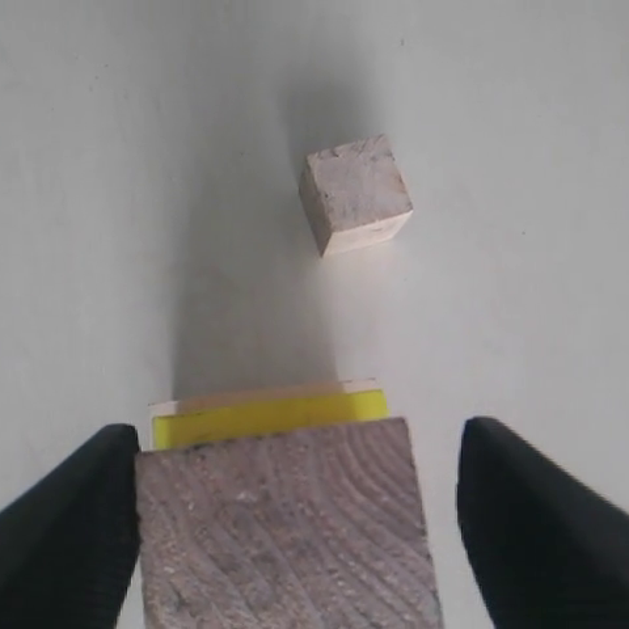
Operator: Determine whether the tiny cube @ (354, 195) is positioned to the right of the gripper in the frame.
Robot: Yes.
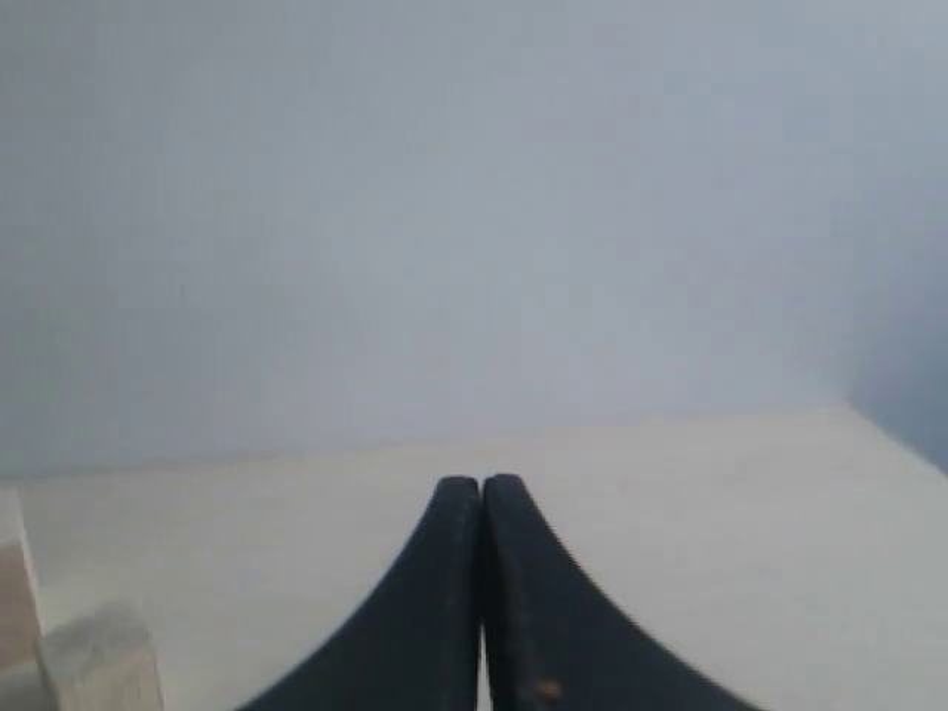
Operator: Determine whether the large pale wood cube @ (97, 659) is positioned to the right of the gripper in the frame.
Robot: No.
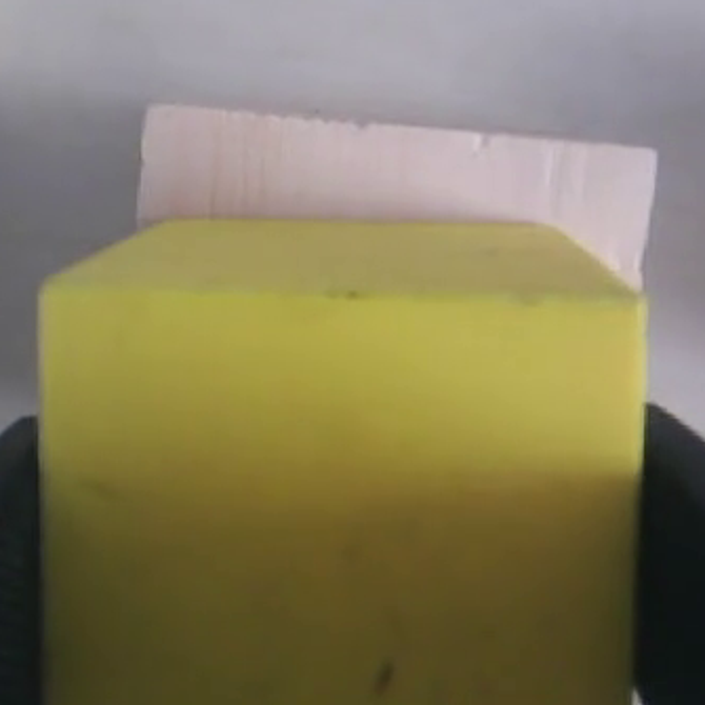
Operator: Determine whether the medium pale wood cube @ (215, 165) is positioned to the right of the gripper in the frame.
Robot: No.
